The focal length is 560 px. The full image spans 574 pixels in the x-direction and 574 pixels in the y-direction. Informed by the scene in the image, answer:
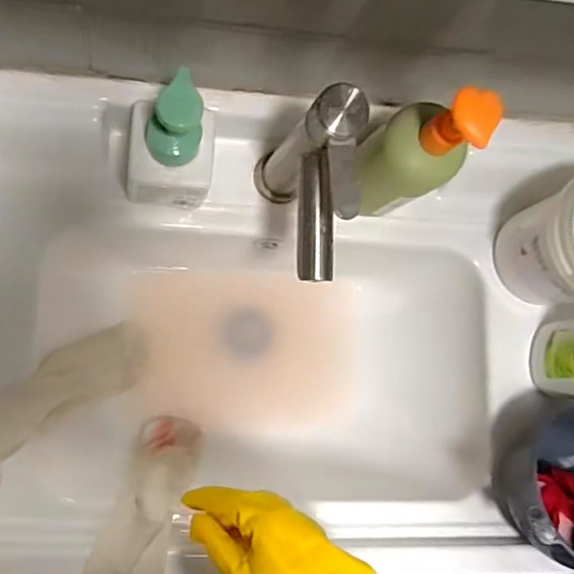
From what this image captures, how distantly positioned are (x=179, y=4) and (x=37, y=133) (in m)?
0.172

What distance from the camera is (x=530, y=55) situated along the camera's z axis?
0.651 metres

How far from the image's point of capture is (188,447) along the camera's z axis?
606 mm

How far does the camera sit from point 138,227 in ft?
1.850

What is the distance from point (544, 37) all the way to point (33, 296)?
578 millimetres

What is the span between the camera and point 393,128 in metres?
0.502

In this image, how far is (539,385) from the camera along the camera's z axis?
2.061ft

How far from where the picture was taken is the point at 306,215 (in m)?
0.478

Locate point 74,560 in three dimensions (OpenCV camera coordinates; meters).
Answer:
(-0.199, 0.257, 0.480)

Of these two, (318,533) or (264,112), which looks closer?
(318,533)

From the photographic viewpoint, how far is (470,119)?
44.6 centimetres

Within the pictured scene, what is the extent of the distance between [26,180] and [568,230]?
496 mm

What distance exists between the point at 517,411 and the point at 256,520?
35.8cm

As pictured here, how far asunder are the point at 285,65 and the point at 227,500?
1.322 feet

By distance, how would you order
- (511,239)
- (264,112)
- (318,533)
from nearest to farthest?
(318,533)
(264,112)
(511,239)

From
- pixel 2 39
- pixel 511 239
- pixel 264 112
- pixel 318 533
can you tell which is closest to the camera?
pixel 318 533

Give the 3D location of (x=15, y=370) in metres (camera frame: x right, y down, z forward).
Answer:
(-0.260, 0.079, 0.494)

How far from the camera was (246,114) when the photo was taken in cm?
54.8

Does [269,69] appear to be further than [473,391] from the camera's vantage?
No

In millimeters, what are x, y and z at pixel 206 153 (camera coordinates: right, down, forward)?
(-75, -118, 504)

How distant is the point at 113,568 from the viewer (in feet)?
1.481

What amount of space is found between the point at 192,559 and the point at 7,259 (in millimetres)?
333
